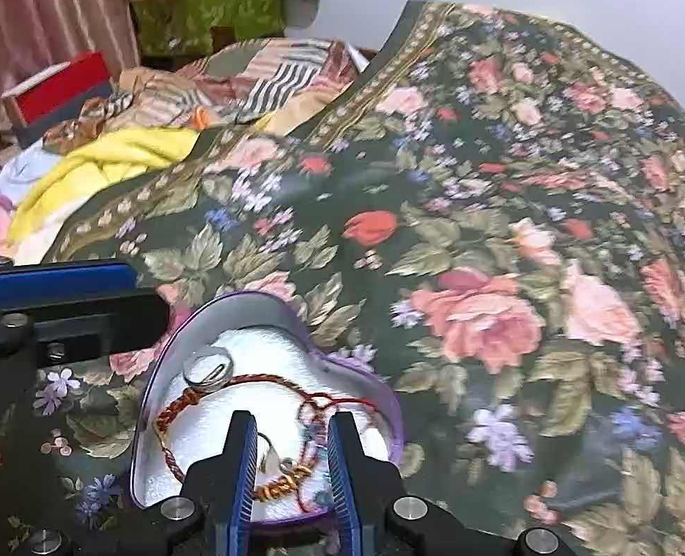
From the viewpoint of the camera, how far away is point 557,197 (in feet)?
1.04

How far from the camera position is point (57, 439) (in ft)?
0.52

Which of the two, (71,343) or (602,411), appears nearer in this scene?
(71,343)

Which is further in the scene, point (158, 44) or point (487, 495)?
point (158, 44)

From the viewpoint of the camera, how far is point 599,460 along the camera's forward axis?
0.490 feet

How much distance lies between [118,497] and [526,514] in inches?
6.67

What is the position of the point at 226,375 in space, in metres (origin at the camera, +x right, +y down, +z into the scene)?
(-0.046, 0.039, 0.165)

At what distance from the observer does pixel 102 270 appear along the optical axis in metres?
0.13

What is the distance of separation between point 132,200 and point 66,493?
0.727 feet

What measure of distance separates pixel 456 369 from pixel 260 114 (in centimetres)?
81.3

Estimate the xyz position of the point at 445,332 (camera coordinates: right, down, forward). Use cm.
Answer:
(4.6, 2.3, 18.7)

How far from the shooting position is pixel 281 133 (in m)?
0.48

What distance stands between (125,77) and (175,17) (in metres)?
0.65

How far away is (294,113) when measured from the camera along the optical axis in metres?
0.51

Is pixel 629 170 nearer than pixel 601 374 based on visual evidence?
No

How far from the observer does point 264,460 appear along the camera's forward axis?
0.14m

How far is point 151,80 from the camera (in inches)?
31.80
